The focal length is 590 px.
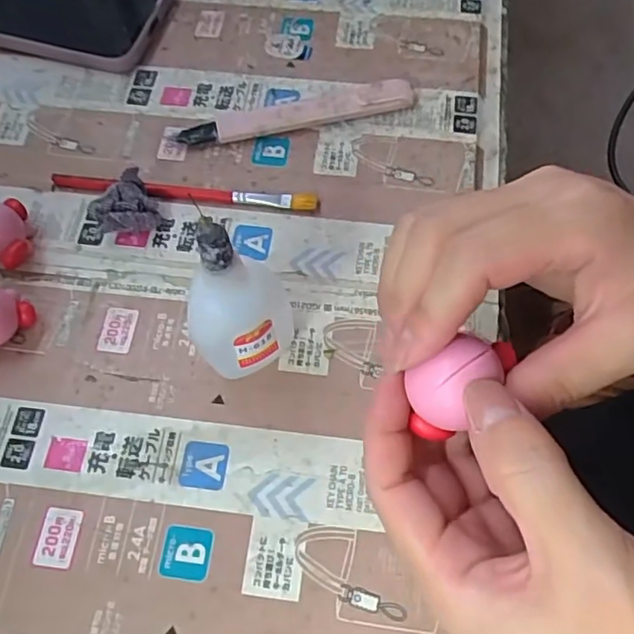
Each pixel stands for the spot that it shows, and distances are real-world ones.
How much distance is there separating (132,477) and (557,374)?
0.603ft

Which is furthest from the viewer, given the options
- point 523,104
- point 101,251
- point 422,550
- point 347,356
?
point 523,104

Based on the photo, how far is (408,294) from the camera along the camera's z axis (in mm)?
176

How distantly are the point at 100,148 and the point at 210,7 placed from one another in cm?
12.8

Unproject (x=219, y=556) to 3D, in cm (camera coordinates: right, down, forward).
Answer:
(-4.0, 9.9, 24.4)

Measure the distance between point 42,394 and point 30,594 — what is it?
0.282 ft

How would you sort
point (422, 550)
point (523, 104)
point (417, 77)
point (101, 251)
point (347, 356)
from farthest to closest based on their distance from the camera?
1. point (523, 104)
2. point (417, 77)
3. point (101, 251)
4. point (347, 356)
5. point (422, 550)

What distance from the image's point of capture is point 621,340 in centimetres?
16.7

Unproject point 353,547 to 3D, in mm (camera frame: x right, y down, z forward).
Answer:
(15, 95, 243)

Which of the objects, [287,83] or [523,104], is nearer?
[287,83]

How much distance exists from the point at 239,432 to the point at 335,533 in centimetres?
6.1

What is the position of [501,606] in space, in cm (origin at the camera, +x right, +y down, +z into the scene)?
(4.6, 7.2, 14.6)

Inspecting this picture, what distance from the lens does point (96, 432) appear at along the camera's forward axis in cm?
26.8

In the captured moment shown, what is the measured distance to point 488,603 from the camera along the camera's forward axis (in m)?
0.148

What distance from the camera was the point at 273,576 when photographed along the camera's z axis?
24.0 centimetres

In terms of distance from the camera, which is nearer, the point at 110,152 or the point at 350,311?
the point at 350,311

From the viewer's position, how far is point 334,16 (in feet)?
1.234

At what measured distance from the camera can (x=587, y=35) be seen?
1.408 meters

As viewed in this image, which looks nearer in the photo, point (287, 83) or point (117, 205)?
point (117, 205)

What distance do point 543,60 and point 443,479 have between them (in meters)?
1.451

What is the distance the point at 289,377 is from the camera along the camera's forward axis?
275 millimetres

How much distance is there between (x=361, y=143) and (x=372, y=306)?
10.2 centimetres

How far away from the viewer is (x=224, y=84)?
35.5 cm
